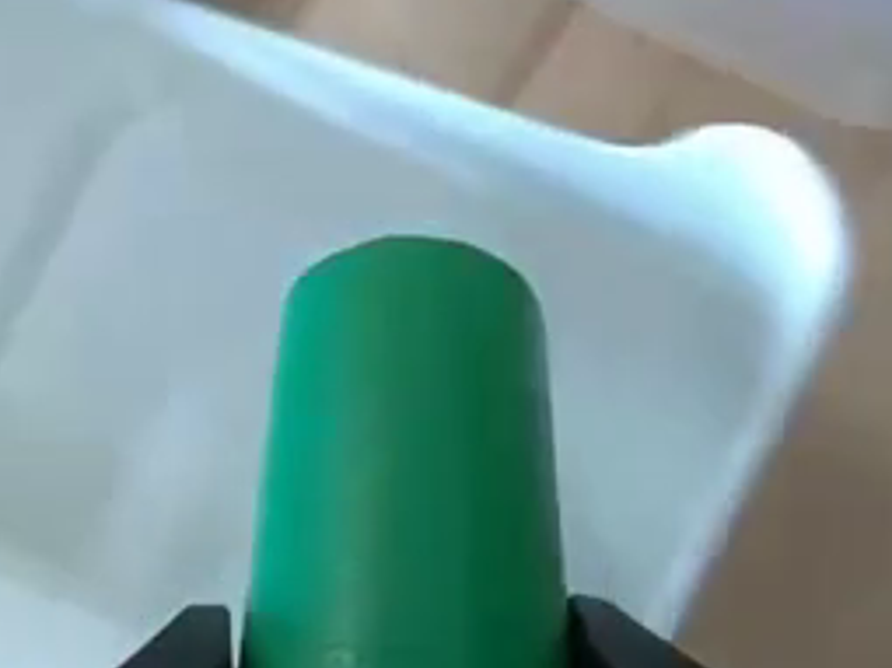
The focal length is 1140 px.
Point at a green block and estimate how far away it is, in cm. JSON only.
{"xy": [397, 596], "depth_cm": 9.1}
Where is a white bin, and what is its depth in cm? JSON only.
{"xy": [208, 354], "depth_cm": 28.6}
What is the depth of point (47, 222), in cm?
30.3
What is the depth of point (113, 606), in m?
0.284
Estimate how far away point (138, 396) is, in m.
0.292
